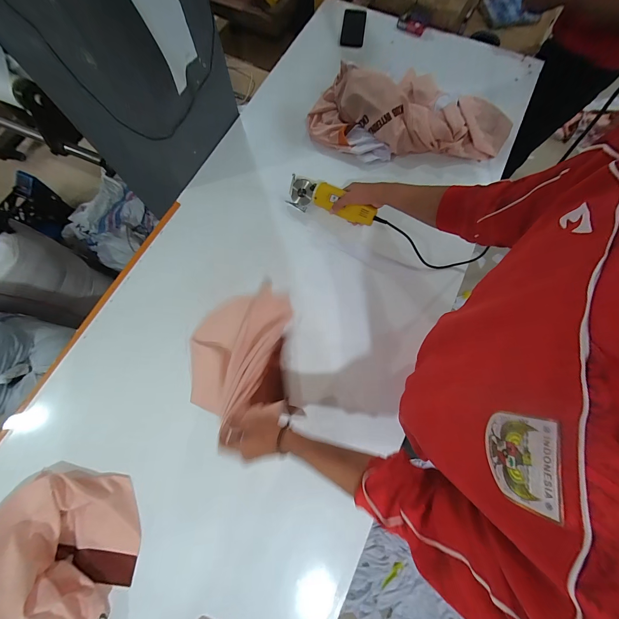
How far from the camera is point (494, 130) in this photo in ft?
2.449

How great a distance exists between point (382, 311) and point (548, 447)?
511 millimetres

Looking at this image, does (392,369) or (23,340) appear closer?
(392,369)

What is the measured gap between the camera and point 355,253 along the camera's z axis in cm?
71.8

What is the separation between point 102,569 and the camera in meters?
0.525

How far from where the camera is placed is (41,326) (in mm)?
882

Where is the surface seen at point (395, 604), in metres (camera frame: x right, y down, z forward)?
(0.347, 1.192, 1.118)

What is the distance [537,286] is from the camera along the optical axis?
241mm

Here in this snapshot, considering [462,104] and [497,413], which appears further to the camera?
[462,104]

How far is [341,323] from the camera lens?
0.672m

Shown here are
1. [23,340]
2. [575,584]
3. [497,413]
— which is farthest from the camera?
[23,340]

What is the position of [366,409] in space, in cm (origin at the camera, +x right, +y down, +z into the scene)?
(12.8, 22.4, 61.7)

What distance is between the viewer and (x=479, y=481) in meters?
0.225

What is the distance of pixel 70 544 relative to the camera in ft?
1.763

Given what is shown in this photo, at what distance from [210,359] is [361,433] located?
0.374 meters

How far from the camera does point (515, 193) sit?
14.88 inches

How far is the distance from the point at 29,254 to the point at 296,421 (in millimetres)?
1117

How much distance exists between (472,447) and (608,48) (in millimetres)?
1503

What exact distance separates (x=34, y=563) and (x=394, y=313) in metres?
0.859

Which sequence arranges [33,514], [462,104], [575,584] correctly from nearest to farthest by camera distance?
1. [575,584]
2. [33,514]
3. [462,104]

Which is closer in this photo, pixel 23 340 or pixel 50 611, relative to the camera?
pixel 50 611

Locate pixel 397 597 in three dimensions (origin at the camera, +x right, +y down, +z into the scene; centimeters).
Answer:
(36.0, 116.9, 112.4)

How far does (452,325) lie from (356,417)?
1.029ft
